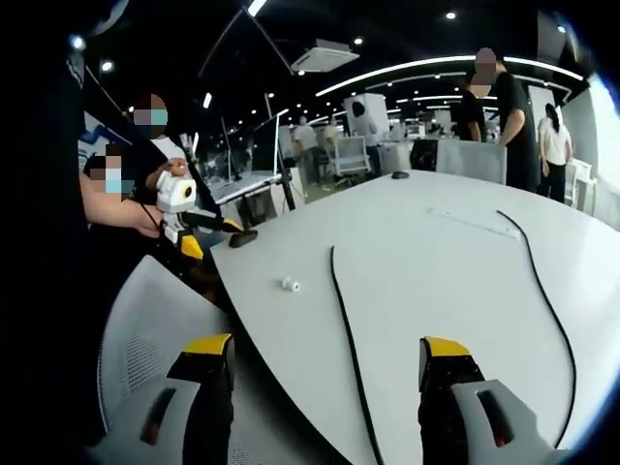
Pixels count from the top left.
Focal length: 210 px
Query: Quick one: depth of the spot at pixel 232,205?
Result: ~177 cm
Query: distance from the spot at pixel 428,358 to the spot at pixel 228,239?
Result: ~70 cm
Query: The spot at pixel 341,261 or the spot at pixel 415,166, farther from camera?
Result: the spot at pixel 415,166
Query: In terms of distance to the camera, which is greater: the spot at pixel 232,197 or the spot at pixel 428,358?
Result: the spot at pixel 232,197
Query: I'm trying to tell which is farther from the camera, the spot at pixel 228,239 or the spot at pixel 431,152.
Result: the spot at pixel 431,152
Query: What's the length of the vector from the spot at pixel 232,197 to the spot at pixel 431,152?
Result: ~246 cm
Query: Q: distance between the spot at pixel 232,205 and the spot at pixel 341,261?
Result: ~163 cm
